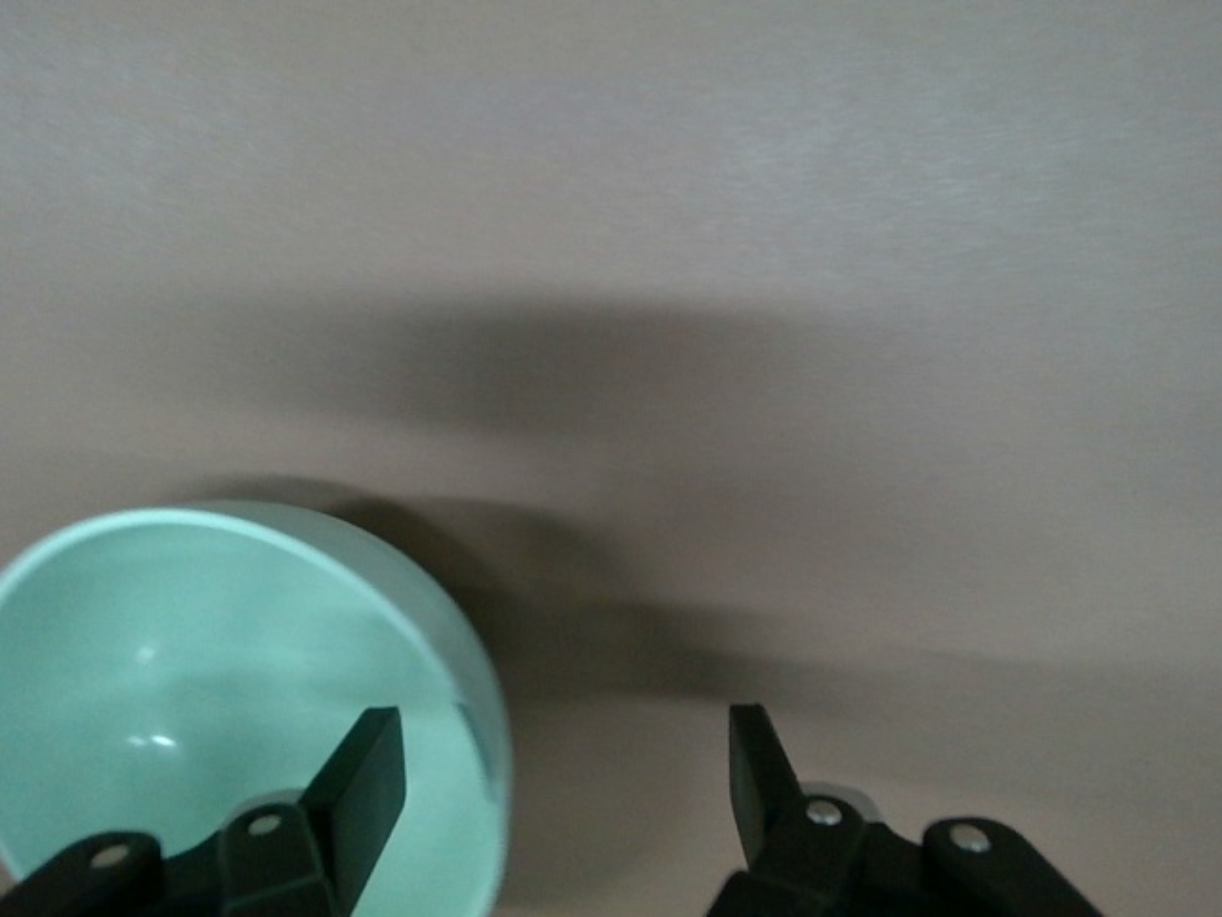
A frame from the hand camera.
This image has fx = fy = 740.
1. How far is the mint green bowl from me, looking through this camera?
211mm from the camera.
